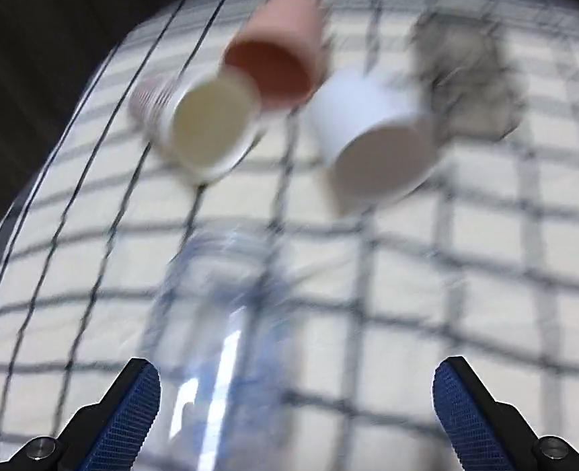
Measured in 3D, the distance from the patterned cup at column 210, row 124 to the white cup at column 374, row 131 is 12.0 cm.
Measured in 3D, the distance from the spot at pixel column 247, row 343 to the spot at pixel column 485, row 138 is 21.2 cm.
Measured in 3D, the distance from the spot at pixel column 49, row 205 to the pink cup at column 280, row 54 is 23.1 cm.
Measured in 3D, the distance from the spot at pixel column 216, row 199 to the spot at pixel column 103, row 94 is 22.5 cm.
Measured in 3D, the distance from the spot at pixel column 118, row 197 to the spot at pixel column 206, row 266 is 10.8 cm.
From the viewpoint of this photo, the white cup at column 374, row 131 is 20.4 cm away.
